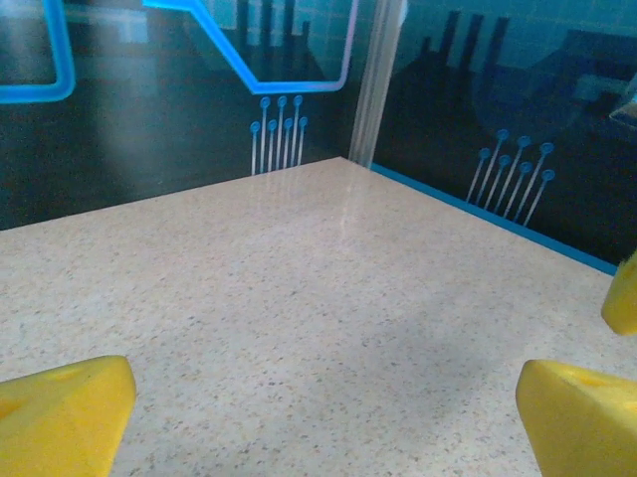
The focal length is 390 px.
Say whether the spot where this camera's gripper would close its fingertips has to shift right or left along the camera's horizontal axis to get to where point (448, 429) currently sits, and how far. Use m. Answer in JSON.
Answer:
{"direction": "right", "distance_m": 0.100}

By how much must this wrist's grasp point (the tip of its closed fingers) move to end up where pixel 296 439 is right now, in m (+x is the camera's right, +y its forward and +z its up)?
(-0.017, 0.183, -0.111)

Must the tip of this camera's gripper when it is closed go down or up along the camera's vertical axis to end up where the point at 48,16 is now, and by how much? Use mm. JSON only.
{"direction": "up", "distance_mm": 263}

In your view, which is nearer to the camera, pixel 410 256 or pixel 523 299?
pixel 523 299

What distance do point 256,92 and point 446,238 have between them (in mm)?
375

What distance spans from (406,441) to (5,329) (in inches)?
13.44

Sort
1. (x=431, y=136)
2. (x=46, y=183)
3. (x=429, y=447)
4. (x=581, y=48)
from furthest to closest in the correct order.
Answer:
(x=431, y=136), (x=581, y=48), (x=46, y=183), (x=429, y=447)

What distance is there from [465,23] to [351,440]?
667 mm

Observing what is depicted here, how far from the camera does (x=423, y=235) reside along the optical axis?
57.7 centimetres

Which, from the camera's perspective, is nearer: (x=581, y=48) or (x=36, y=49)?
(x=36, y=49)

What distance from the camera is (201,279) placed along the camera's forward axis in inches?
16.45

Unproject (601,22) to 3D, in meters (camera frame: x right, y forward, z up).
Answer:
(0.390, 0.529, 0.297)

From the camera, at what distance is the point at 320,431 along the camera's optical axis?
0.284 meters

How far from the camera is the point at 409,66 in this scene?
0.737 meters

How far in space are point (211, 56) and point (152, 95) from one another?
0.336ft

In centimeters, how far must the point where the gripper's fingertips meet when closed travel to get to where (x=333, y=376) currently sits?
25.2

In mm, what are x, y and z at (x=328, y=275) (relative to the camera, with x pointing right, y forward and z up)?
(12, 457, -44)

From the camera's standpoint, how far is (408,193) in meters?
0.711

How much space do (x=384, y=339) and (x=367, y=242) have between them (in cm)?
18.3

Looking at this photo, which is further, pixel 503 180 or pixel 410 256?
pixel 503 180

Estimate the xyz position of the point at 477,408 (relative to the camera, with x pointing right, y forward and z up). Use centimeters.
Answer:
(13.2, 31.9, -14.2)

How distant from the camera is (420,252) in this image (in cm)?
52.9

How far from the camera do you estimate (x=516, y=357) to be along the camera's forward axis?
0.379 m

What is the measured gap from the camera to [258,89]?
0.619 meters

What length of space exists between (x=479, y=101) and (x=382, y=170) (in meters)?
0.241

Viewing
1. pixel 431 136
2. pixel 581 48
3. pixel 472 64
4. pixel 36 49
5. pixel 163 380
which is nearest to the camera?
pixel 163 380

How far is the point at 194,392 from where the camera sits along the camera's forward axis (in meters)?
0.298
